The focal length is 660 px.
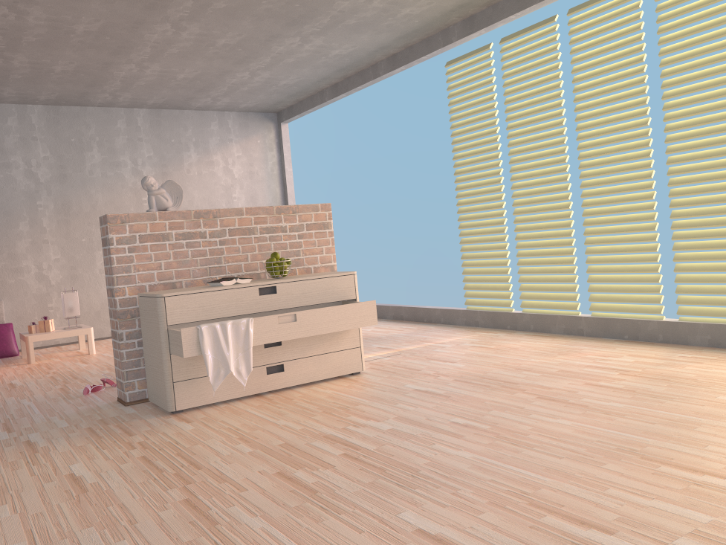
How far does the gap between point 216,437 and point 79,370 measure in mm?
2679

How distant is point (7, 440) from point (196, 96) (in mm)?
4653

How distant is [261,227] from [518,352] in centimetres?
179

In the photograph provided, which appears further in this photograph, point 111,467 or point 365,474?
point 111,467

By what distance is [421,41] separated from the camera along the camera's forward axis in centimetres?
568

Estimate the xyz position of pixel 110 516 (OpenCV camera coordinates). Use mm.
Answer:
(-786, 758, 2056)

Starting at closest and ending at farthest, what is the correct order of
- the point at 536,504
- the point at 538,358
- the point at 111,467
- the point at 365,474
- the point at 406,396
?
1. the point at 536,504
2. the point at 365,474
3. the point at 111,467
4. the point at 406,396
5. the point at 538,358

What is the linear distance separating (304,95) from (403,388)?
4.74m

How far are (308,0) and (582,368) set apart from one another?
302 centimetres

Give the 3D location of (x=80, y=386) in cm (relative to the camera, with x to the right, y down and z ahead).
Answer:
(-187, 75, 437)

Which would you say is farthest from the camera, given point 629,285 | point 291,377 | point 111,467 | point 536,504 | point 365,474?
point 629,285

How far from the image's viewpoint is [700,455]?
2.12m

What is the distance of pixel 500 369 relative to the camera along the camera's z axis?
146 inches

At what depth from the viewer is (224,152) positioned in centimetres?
777

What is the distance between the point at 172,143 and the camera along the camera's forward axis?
7450mm

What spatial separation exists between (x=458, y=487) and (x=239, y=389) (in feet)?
5.73

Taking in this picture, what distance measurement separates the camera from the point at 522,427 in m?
2.59

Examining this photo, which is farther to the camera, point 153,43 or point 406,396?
point 153,43

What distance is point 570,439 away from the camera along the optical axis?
239 centimetres

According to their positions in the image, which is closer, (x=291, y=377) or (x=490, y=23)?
(x=291, y=377)

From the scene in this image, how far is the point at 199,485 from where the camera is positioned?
88.8 inches

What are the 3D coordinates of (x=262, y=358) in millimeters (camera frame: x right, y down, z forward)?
(-544, 463, 3574)

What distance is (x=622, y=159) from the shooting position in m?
4.18
